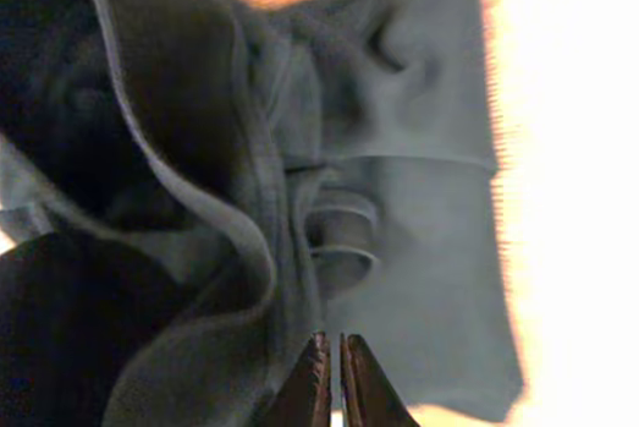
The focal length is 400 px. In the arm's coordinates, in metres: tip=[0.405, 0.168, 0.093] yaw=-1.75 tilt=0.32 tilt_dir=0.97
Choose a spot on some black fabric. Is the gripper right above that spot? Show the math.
Black fabric: pixel (247, 141)
Going straight down, the gripper lands at: (392, 248)
Error right in the picture ~ -0.051 m
Error up in the picture ~ 0.041 m
Picture right, in the arm's axes = (cos(yaw), sin(yaw)) = (cos(-1.75), sin(-1.75)) = (-0.178, -0.984)
Picture up, in the arm's axes = (-sin(yaw), cos(yaw)) = (0.984, -0.178)
Move = error right * picture right + error up * picture up = -0.051 * (-0.178, -0.984) + 0.041 * (0.984, -0.178) = (0.049, 0.043) m
Goal = tip + move = (0.405, 0.168) + (0.049, 0.043) = (0.454, 0.211) m
Distance to move = sqrt(0.049**2 + 0.043**2) = 0.065 m
Lined up (within 0.02 m)? 0.065 >= 0.02, so no
